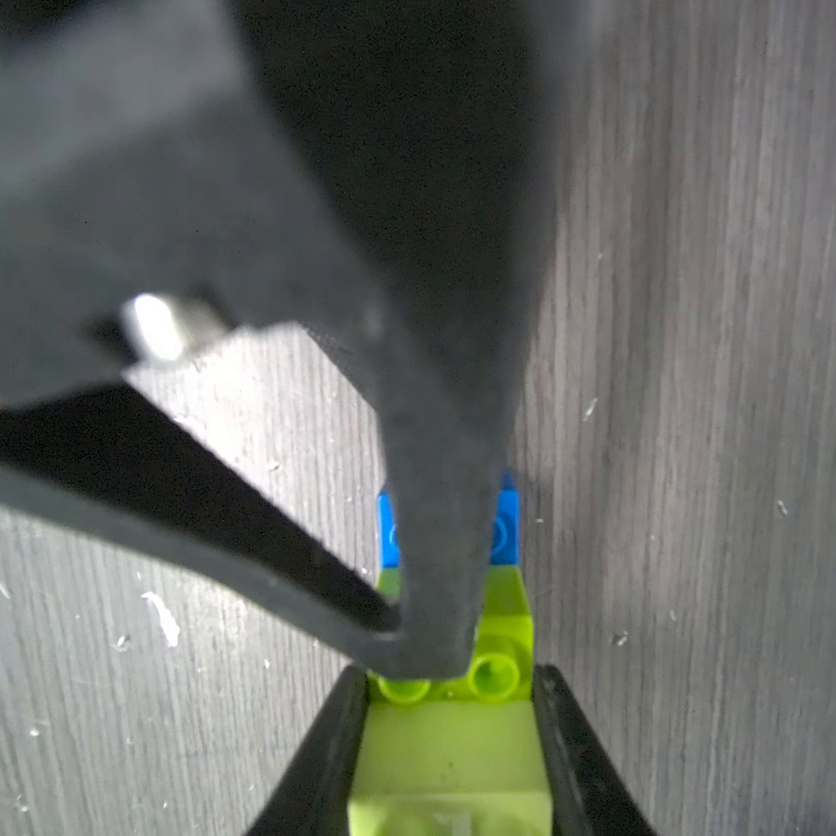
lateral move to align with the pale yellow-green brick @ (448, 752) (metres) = 0.003 left
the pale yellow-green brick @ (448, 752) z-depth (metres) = 0.079
